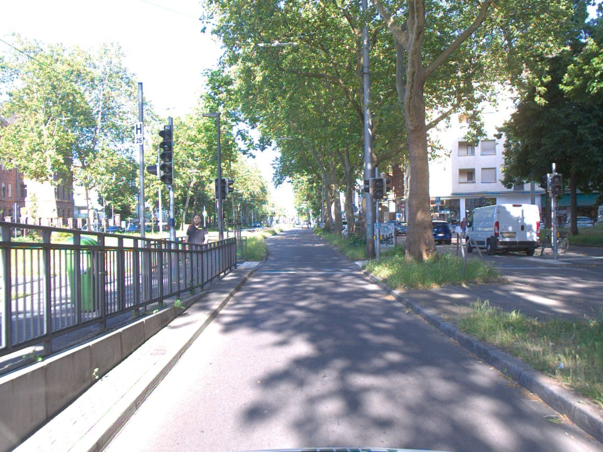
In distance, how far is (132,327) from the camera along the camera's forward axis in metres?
6.82

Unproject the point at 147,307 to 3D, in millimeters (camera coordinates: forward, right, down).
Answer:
(8275, -2080, 1054)

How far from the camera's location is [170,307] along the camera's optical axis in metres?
9.44

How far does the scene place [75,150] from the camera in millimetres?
65583

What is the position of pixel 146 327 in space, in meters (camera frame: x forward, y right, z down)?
(7.42, -1.88, 1.17)

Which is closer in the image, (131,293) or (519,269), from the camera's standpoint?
(131,293)

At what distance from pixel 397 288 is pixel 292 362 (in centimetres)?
712

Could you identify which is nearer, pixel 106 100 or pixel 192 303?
pixel 192 303

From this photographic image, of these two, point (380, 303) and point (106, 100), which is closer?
point (380, 303)

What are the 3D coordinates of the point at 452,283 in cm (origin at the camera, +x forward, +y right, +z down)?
(1379, 345, 125)

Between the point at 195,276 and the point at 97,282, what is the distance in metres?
6.11

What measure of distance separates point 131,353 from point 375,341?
330 cm

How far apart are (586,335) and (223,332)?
485 centimetres

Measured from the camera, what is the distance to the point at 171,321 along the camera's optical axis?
29.2 feet

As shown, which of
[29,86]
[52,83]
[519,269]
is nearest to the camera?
[519,269]

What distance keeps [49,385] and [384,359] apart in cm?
392

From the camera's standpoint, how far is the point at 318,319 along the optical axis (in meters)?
10.1

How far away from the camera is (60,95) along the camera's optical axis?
61.0m

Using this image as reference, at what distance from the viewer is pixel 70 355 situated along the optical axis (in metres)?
4.98

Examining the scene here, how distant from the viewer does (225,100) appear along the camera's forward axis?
2834cm

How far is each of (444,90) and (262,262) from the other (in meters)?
17.8

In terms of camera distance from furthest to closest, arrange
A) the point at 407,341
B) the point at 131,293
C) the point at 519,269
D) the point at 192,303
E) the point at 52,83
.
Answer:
the point at 52,83
the point at 519,269
the point at 192,303
the point at 407,341
the point at 131,293

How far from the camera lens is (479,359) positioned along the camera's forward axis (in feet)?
23.0
